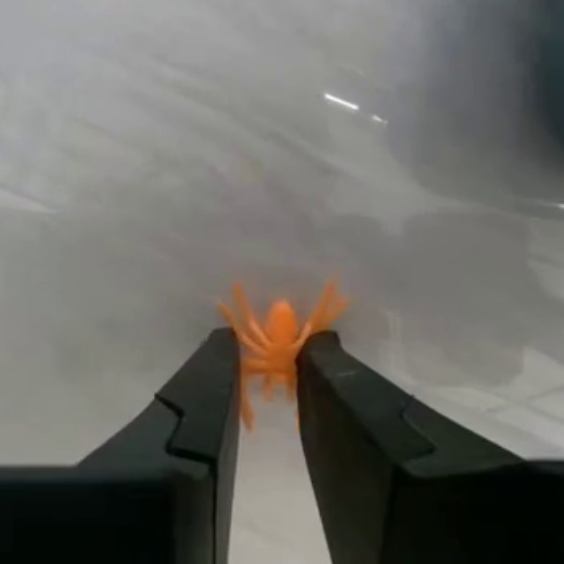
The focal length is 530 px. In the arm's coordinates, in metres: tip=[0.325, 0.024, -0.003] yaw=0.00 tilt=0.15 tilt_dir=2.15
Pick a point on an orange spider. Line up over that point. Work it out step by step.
Orange spider: at (272, 341)
Spot straight below the gripper: (278, 356)
Error right in the image: about -0.001 m
Error up in the image: about 0.003 m
Image right, in the arm's axes = (cos(yaw), sin(yaw)) = (cos(0.00), sin(0.00)) = (1.000, 0.000)
Image up, in the arm's axes = (-sin(yaw), cos(yaw)) = (0.000, 1.000)
Move = error right * image right + error up * image up = -0.001 * (1.000, 0.000) + 0.003 * (0.000, 1.000) = (-0.001, 0.003) m
Goal = tip + move = (0.325, 0.024) + (-0.001, 0.003) = (0.324, 0.027) m
Distance to move = sqrt((-0.001)^2 + 0.003^2) = 0.003 m
Lined up before moving (within 0.02 m)? 0.003 < 0.02, so yes
